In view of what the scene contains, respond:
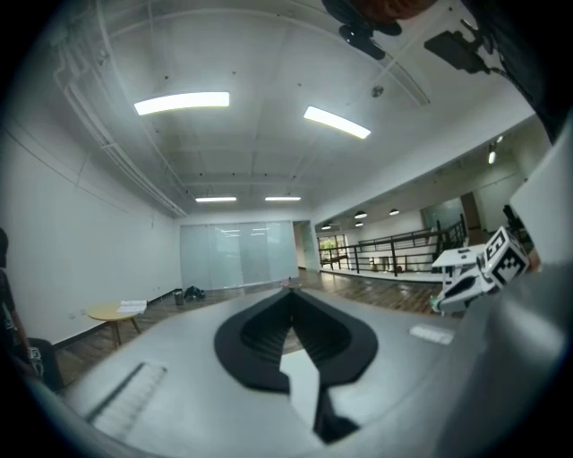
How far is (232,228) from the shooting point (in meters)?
4.426

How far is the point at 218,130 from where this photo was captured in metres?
2.185

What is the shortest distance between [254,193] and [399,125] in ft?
15.357

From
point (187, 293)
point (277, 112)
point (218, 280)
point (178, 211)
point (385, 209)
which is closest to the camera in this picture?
point (277, 112)

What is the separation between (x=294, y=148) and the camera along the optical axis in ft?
10.028

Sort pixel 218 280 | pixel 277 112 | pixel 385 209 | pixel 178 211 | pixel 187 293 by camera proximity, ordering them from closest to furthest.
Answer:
pixel 277 112
pixel 187 293
pixel 178 211
pixel 218 280
pixel 385 209

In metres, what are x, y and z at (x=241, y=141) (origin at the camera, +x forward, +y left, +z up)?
(2.627, 1.032, 1.866)

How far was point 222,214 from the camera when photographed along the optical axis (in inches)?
173.26

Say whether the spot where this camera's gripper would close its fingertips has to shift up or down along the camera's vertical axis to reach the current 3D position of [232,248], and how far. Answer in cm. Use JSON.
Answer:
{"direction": "down", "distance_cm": 68.3}

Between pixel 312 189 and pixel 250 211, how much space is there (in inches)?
103.35

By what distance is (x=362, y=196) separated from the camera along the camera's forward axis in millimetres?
3248

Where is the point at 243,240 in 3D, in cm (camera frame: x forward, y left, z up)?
(447.7, 150.2, -47.9)

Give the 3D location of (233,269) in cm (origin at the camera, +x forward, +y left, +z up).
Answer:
(415.2, 179.6, -143.0)

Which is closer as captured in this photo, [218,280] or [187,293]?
[187,293]

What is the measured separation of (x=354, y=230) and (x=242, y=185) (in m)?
4.868

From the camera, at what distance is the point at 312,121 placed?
235.6 centimetres

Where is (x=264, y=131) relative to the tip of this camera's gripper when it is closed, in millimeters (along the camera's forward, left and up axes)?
(2387, 504, 2061)

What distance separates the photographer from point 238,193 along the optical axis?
467.3 cm

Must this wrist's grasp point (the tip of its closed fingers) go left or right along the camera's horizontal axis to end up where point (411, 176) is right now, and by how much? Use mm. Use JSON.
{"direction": "right", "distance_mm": 2375}

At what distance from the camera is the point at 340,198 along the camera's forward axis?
13.181 ft

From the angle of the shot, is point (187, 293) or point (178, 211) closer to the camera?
point (187, 293)

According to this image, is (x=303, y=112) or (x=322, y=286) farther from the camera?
(x=322, y=286)

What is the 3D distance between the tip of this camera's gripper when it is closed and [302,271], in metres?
6.073

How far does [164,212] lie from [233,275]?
2.891 m

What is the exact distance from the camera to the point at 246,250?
4437 mm

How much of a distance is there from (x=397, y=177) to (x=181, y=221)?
6.124 meters

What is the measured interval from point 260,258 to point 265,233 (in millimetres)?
900
